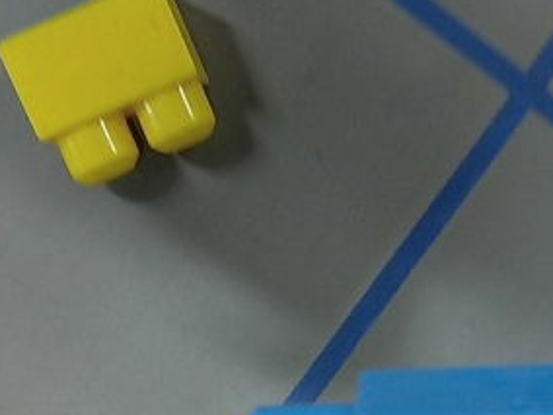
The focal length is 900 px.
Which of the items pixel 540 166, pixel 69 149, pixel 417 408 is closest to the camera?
pixel 417 408

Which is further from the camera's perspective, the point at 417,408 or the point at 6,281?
the point at 6,281

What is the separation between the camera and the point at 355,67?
361 mm

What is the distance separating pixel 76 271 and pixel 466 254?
15.7 centimetres

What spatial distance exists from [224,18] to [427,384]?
0.788 ft

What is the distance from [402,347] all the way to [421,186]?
66 mm

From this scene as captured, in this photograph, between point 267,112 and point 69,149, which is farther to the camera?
point 267,112

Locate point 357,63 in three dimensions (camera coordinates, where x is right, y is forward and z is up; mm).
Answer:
(32, 361, 57)

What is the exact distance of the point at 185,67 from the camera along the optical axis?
323 mm

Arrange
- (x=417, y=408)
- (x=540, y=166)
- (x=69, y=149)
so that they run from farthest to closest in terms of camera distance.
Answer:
1. (x=540, y=166)
2. (x=69, y=149)
3. (x=417, y=408)

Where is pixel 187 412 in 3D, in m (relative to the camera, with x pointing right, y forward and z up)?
(-0.036, 0.368, -0.083)

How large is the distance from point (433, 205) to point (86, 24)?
0.483ft

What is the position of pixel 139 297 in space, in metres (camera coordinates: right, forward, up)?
(-0.055, 0.367, -0.036)

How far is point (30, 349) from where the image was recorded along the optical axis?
37.3 cm

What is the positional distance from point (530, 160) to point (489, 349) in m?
0.078

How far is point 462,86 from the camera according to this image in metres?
0.360

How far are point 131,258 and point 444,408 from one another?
24.5 cm

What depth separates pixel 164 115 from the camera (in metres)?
0.327

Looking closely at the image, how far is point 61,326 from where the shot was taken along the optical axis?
37.1cm

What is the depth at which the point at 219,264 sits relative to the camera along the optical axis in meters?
0.365

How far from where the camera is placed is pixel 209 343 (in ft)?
1.203

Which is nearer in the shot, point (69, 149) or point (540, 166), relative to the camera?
point (69, 149)

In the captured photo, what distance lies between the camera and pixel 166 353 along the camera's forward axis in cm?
36.8
